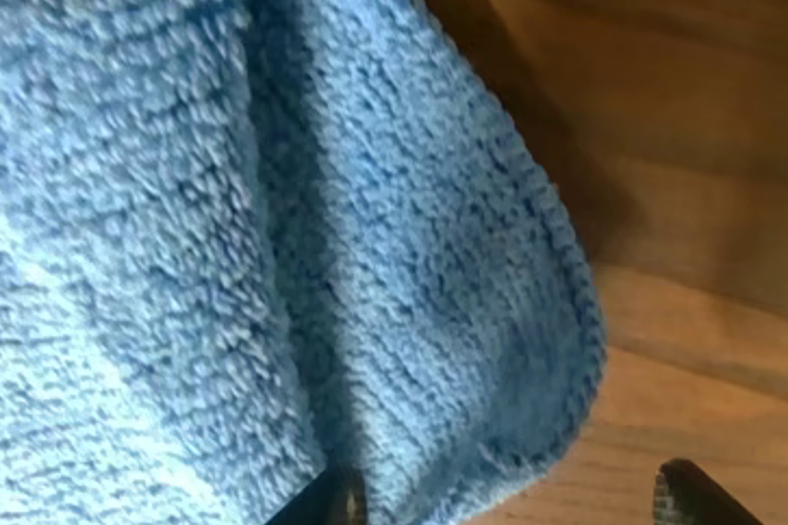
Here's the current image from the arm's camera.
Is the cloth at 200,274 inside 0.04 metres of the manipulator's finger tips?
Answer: no
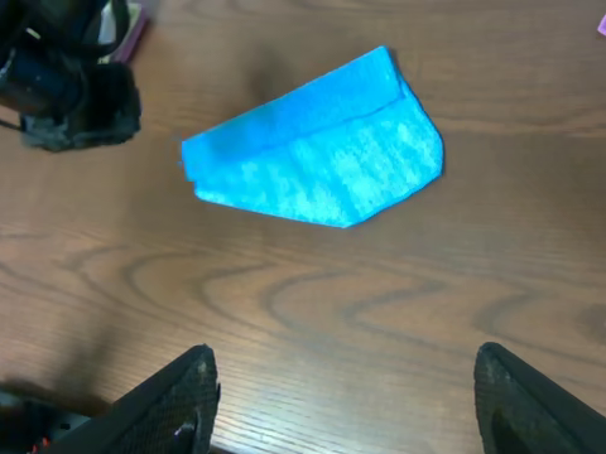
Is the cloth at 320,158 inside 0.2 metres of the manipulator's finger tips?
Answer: no
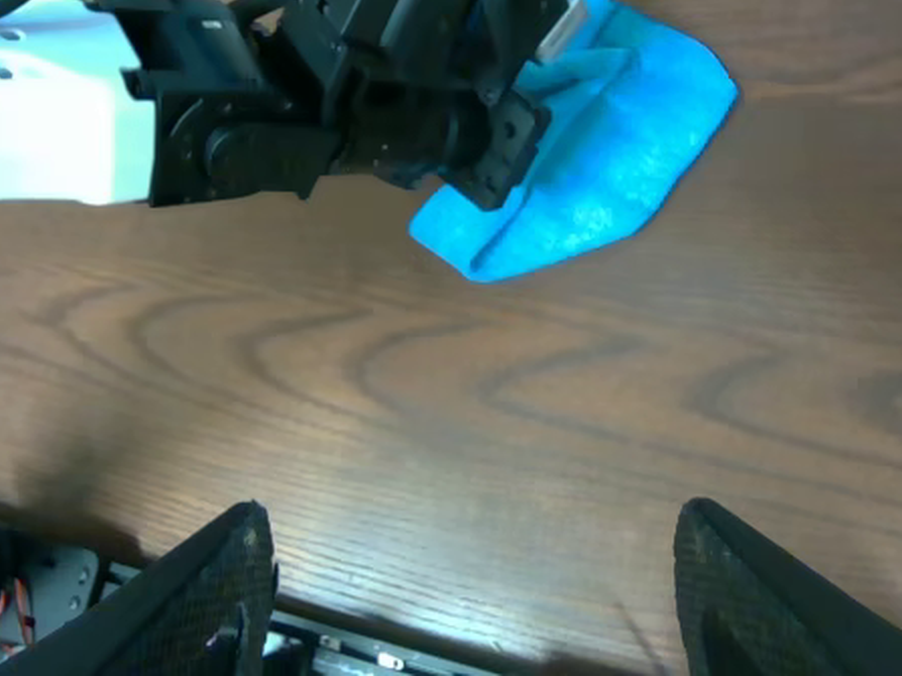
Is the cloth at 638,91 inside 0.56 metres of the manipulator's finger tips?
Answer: yes
